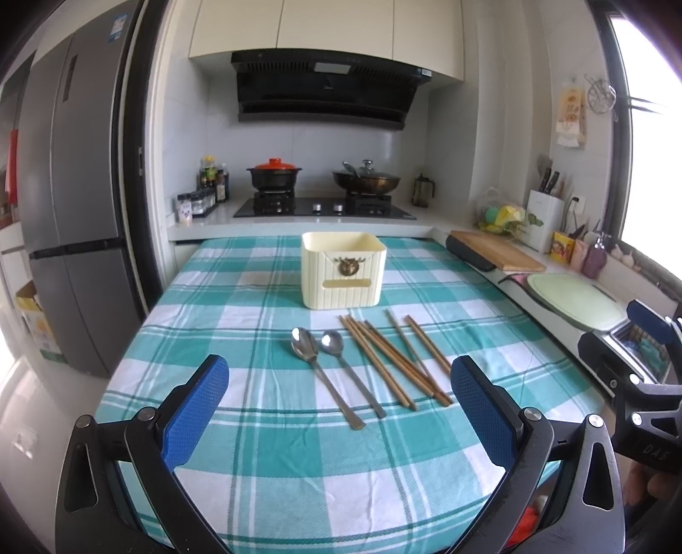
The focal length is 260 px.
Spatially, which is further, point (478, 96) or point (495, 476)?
point (478, 96)

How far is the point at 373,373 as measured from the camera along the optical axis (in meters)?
0.373

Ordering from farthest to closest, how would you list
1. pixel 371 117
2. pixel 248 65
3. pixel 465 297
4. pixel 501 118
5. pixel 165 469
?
pixel 371 117, pixel 501 118, pixel 248 65, pixel 465 297, pixel 165 469

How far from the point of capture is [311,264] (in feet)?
1.568

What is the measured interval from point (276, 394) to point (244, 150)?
1301 millimetres

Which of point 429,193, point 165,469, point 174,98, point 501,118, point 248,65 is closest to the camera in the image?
point 165,469

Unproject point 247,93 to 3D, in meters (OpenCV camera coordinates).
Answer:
(-0.427, -0.888, 0.953)

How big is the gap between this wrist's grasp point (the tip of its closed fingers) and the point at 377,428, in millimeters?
218

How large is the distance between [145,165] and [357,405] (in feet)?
2.925

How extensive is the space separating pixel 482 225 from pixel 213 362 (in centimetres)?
118.2

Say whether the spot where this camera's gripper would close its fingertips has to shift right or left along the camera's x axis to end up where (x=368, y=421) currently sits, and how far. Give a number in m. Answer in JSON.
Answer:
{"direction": "right", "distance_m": 0.037}

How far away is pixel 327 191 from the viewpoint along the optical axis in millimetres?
1409

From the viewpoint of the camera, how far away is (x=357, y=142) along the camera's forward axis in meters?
1.308

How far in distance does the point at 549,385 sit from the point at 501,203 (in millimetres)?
872

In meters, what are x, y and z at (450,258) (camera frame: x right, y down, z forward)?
(0.385, -0.081, 0.848)

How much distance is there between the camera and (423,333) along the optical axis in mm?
464

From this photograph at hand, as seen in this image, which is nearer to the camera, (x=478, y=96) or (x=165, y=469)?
(x=165, y=469)

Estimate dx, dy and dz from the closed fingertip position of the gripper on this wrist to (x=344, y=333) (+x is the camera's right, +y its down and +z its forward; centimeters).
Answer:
(1.0, 5.5, 32.9)

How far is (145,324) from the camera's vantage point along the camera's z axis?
0.414 metres

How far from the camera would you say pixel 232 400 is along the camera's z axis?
305mm

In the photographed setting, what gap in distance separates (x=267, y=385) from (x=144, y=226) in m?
0.745

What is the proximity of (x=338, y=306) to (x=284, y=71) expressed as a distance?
3.616 ft

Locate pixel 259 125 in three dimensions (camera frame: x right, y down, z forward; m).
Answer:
(-0.416, -0.826, 1.169)

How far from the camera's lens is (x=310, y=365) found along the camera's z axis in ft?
1.256

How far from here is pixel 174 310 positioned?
1.530 feet

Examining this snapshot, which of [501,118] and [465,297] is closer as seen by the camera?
[465,297]

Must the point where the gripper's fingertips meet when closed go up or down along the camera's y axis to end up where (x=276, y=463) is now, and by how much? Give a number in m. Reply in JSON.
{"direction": "down", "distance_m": 0.164}
